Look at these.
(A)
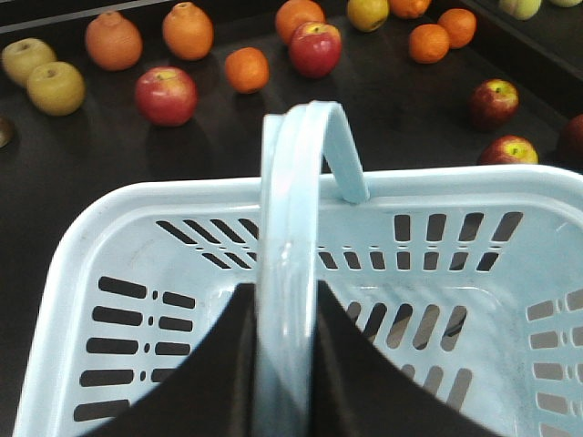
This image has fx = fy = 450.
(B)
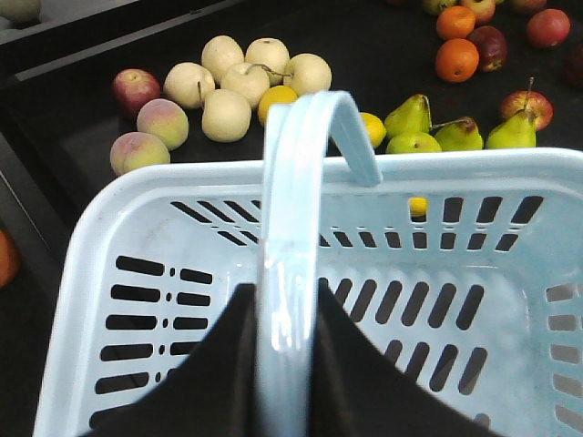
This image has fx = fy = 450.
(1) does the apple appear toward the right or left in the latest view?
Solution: Left.
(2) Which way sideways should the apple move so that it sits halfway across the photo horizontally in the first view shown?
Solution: Right.
